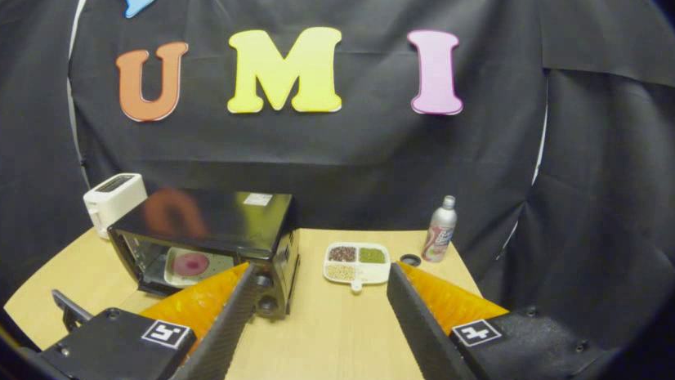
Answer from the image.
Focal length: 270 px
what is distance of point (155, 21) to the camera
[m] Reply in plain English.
The distance from the camera to point (155, 21) is 0.544 metres.
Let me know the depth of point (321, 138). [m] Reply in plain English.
The range from the camera to point (321, 138) is 0.734 metres.
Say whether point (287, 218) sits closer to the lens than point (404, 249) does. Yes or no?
yes
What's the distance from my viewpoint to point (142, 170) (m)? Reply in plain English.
From the lens, point (142, 170) is about 0.761 metres away.
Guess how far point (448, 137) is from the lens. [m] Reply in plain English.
From the viewpoint of this photo, point (448, 137) is 0.721 metres away.
